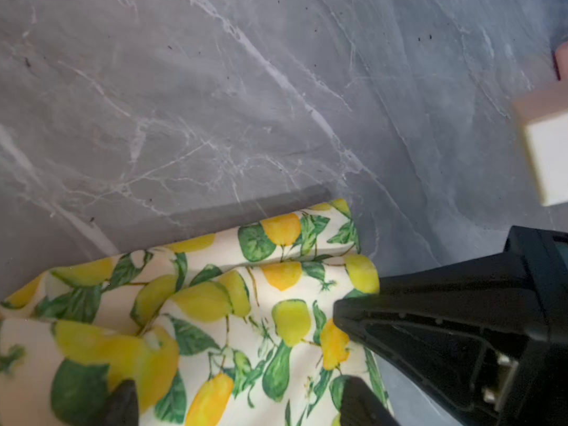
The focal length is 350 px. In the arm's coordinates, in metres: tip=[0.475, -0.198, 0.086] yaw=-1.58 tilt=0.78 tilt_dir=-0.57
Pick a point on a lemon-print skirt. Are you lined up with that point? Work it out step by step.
Lemon-print skirt: pixel (204, 317)
Where the gripper would land if it went straight down: (195, 362)
Error right in the image ~ 0.006 m
Error up in the image ~ 0.013 m
Image right, in the arm's axes = (cos(yaw), sin(yaw)) = (cos(-1.58), sin(-1.58)) = (-0.009, -1.000)
Image up, in the arm's axes = (-sin(yaw), cos(yaw)) = (1.000, -0.009)
Move = error right * image right + error up * image up = 0.006 * (-0.009, -1.000) + 0.013 * (1.000, -0.009) = (0.013, -0.006) m
Goal = tip + move = (0.475, -0.198) + (0.013, -0.006) = (0.488, -0.204) m
Distance to move = sqrt(0.013**2 + (-0.006)**2) = 0.014 m
Lined up (within 0.02 m)? 0.014 < 0.02, so yes
